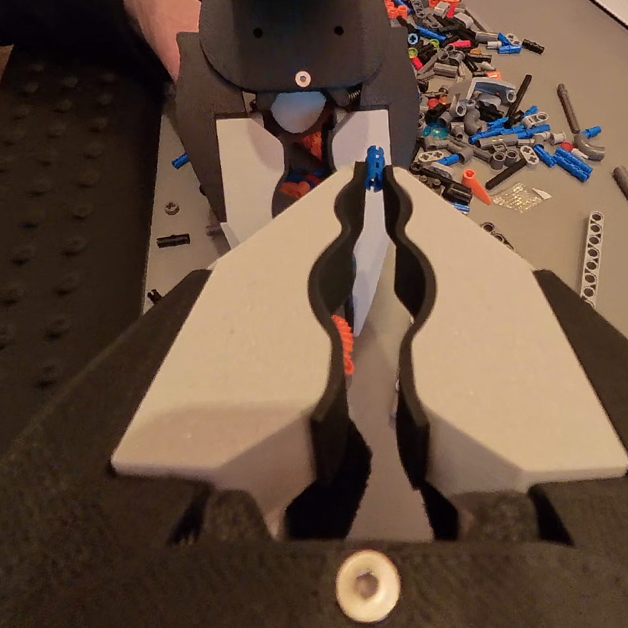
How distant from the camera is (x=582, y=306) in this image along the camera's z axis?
0.083m

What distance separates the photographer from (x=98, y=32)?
32.2 cm

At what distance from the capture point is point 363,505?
0.735 ft

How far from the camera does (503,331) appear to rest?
0.265 feet

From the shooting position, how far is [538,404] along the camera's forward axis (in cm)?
7.1

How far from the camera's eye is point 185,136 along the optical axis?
201mm

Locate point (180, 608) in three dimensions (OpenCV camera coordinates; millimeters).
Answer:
(-11, 25, 55)

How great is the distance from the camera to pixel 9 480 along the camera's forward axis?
7.1cm

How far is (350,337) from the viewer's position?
239mm

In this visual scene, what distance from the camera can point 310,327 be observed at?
0.278ft
